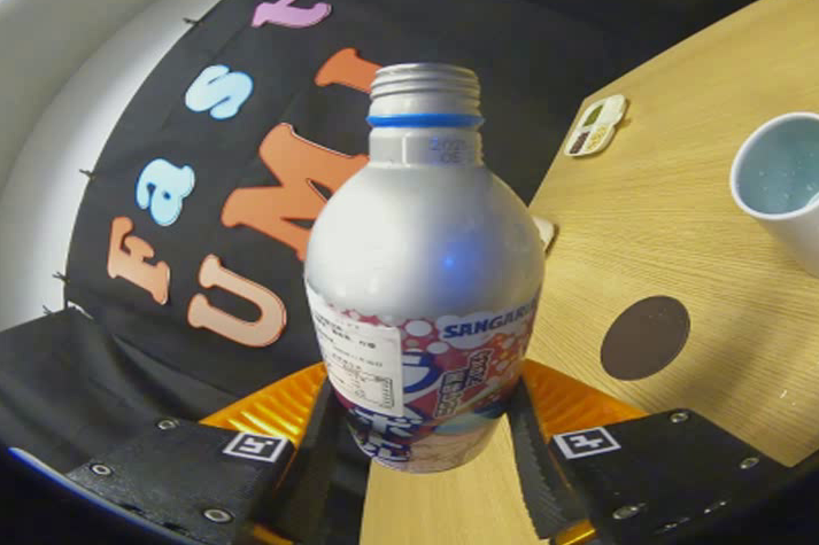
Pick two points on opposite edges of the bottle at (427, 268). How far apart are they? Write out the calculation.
Physical span ≈ 5.9 cm
Endpoints: (308, 243), (540, 292)
Span in the image = √((540 - 308)² + (292 - 243)²) = 237 px
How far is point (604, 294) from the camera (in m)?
0.292
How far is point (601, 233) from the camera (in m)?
0.352
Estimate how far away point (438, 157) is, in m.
0.086
